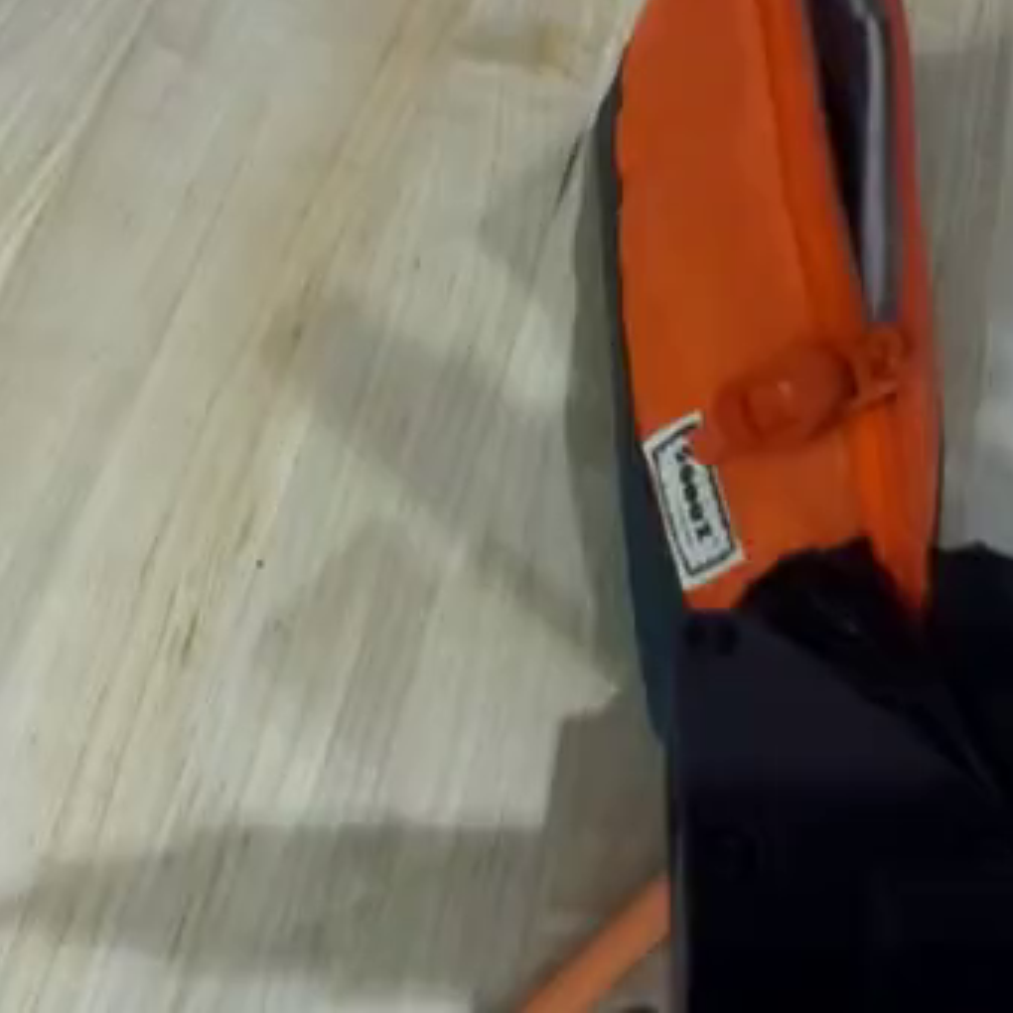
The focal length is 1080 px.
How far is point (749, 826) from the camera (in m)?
0.131
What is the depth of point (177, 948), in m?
0.239
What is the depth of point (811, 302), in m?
0.198
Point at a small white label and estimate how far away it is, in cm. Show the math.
Location: (701, 534)
Edges: (670, 428), (714, 576)
Span in pixels = sqrt((714 - 670)^2 + (576 - 428)^2) = 154 px
Actual span ≈ 3.1 cm
Distance = focal length * actual span / span in pixels = 1080 * 3.1 / 154 = 21.7 cm
